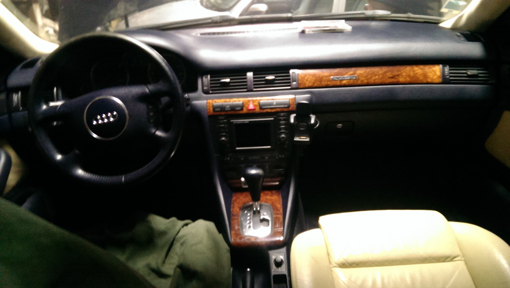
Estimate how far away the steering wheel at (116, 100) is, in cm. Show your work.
Edges: (28, 109), (185, 109)
Actual span ~ 39.9 cm
Span in pixels = 185 - 28 = 157 px
Focal length ~ 380 px
Depth = focal length * actual span / span in pixels = 380 * 39.9 / 157 = 96.6 cm
